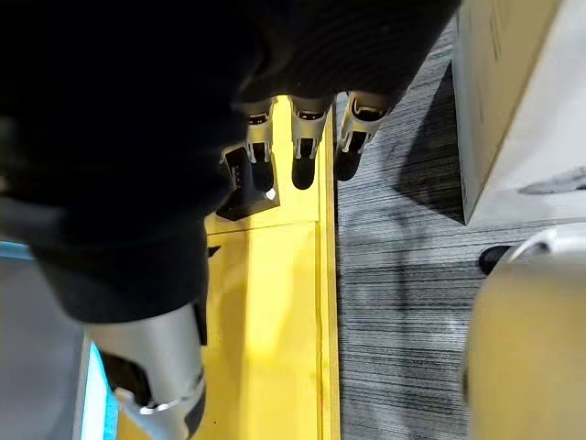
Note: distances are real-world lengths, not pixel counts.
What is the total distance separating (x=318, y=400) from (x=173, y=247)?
0.396 metres

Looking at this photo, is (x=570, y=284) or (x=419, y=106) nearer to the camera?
(x=570, y=284)

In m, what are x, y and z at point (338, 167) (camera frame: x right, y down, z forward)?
(0.031, -0.037, 0.157)

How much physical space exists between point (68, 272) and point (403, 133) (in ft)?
2.093

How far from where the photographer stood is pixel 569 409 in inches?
3.91

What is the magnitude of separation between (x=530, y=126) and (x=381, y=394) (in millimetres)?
518

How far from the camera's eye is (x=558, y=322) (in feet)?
0.384

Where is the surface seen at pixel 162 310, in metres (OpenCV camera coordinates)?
(-0.029, 0.018, 0.066)

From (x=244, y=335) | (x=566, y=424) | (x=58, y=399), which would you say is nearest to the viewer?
(x=566, y=424)

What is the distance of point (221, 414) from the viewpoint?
43.8 cm

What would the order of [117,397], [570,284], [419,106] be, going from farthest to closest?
[419,106] > [570,284] > [117,397]

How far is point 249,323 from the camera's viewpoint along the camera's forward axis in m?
0.442

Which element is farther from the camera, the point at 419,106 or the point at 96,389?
the point at 96,389

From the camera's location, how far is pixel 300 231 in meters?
0.427

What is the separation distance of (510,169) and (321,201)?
0.240 metres

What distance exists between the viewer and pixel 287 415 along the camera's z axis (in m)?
0.385

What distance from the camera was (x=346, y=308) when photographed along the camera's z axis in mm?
589

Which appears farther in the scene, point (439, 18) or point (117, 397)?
point (117, 397)

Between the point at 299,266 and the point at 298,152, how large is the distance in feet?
0.942

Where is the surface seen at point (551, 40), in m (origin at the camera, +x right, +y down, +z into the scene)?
(0.120, -0.086, 0.118)

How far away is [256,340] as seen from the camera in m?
0.430

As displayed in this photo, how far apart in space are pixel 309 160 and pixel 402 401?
54.5cm

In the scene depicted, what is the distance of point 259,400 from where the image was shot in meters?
0.411
